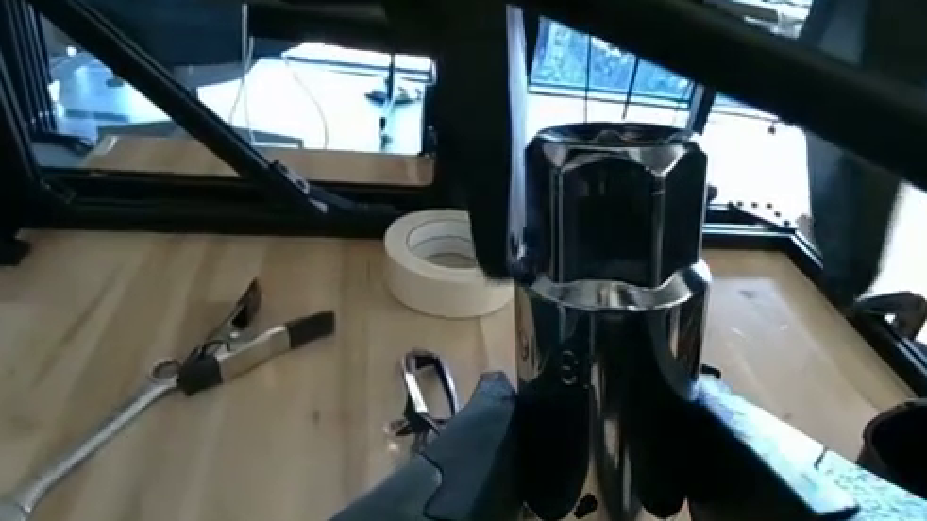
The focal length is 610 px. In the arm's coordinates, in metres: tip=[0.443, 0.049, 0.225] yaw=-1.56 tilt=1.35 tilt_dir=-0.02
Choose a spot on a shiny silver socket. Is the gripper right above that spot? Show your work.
Shiny silver socket: at (606, 323)
Spot straight below the gripper: (606, 402)
Offset right in the picture ≈ -0.007 m
Offset up in the picture ≈ -0.015 m (measured parallel to the ground, though from here the point appears above the landing spot)
Picture right, in the arm's axes = (cos(yaw), sin(yaw)) = (cos(-1.56), sin(-1.56)) = (0.011, -1.000)
Picture up, in the arm's axes = (-sin(yaw), cos(yaw)) = (1.000, 0.011)
Move = offset right * picture right + offset up * picture up = -0.007 * (0.011, -1.000) + (-0.015) * (1.000, 0.011) = (-0.015, 0.007) m
New position = tip + move = (0.443, 0.049) + (-0.015, 0.007) = (0.428, 0.056) m
Length of the move = sqrt((-0.015)^2 + 0.007^2) = 0.017 m
Lined up (within 0.02 m)? 0.017 < 0.02, so yes
